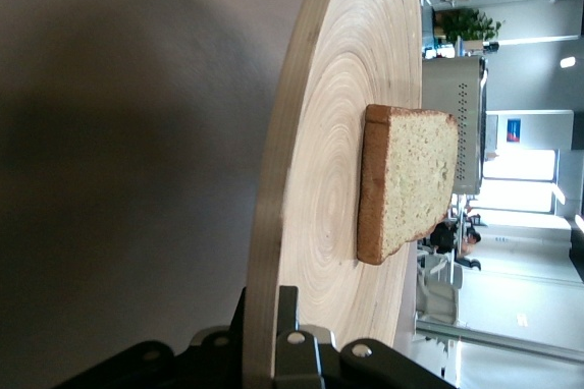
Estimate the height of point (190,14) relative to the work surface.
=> around 0.000 meters
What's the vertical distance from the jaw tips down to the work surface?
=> around 0.083 meters
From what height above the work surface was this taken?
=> around 0.157 meters
